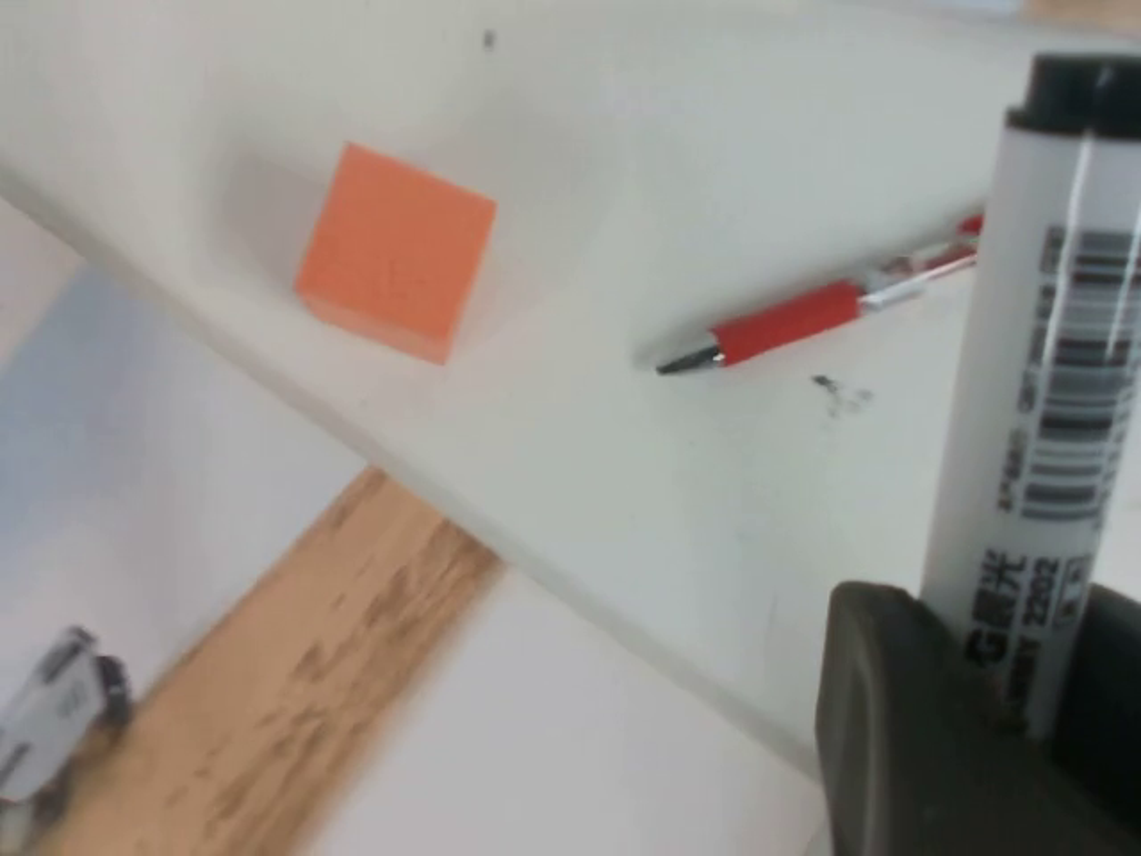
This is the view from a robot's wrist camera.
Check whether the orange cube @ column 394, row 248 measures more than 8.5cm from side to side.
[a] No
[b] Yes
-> a
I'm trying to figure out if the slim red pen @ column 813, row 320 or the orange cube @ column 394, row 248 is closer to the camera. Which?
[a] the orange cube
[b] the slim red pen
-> a
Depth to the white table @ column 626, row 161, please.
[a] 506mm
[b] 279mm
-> b
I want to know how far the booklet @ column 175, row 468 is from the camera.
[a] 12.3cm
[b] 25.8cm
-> b
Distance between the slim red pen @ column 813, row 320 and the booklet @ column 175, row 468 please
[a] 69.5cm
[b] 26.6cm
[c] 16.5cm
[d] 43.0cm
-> c
